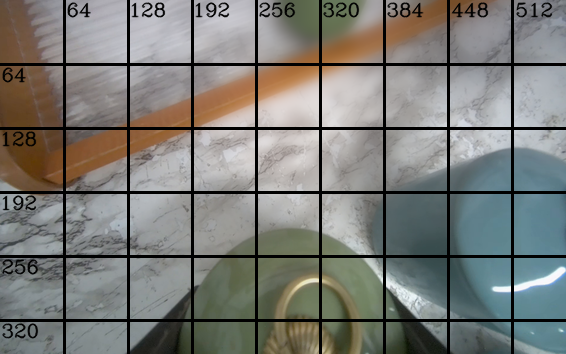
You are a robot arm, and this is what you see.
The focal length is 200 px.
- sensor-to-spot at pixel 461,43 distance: 20 centimetres
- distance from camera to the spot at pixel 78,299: 13 centimetres
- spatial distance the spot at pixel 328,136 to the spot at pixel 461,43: 17 centimetres
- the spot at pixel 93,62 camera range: 16 centimetres
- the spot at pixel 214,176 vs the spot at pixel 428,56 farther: The spot at pixel 428,56
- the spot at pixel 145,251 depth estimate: 14 centimetres
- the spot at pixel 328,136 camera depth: 17 centimetres
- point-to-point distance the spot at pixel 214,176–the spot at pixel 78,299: 11 centimetres
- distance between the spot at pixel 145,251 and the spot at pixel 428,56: 29 centimetres
